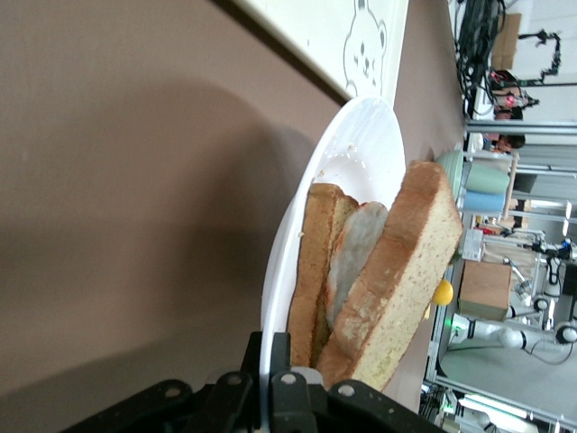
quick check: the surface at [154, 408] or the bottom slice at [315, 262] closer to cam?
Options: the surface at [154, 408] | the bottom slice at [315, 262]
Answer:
the surface at [154, 408]
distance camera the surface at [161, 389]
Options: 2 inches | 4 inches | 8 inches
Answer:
4 inches
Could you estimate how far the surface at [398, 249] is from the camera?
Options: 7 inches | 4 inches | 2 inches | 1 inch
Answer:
7 inches
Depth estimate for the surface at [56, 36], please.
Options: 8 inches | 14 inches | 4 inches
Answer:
4 inches
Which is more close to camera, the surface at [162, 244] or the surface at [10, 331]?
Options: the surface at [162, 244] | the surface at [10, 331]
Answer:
the surface at [10, 331]
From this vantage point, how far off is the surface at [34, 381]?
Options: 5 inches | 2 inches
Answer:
5 inches
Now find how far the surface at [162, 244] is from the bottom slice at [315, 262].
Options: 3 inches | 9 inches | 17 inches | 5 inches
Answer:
3 inches
